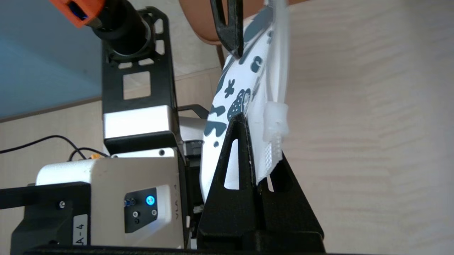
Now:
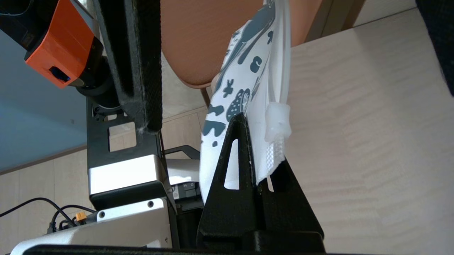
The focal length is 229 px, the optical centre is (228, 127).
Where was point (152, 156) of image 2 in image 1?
[165, 106]
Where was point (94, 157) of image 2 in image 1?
[109, 104]
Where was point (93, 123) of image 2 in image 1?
[108, 69]
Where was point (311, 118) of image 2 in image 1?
[334, 74]
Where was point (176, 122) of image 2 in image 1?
[187, 81]
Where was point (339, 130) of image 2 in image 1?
[362, 88]
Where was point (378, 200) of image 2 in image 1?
[391, 160]
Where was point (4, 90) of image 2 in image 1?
[18, 31]
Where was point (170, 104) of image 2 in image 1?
[182, 62]
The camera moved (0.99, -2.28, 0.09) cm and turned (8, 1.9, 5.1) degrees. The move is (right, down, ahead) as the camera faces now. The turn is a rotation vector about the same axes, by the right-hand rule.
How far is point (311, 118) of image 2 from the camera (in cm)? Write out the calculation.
Same point in image 1: (334, 74)
Lens distortion: small
Without the rotation = (334, 74) rotated by (-8, -1.9, -5.1) degrees = (319, 99)
Parallax in y = 99 - 118 = -19 px
Pixels from centre = 99 - 127 = -28 px
Depth = (focal length * move down - pixels from centre * move ahead) / parallax = (229 * (-2.28) - (-28) * 0.09) / (-19) = (-522.12 - (-2.52)) / (-19) = -519.6 / (-19) = 27.3 cm
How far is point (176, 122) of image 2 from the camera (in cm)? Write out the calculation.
Same point in image 1: (187, 81)
Lens distortion: small
Without the rotation = (187, 81) rotated by (-8, -1.9, -5.1) degrees = (177, 117)
Parallax in y = 117 - 122 = -5 px, too small to triangulate
Estimated depth: about 120.1 cm
